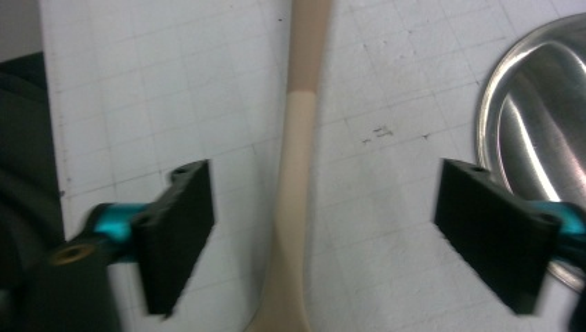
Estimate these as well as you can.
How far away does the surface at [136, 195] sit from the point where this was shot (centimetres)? 14.6
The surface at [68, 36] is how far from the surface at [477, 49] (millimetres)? 221
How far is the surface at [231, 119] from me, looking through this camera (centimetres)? 15.2
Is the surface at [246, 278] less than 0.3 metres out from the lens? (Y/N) Y
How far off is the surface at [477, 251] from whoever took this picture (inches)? 3.0
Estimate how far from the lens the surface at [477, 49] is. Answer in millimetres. 156
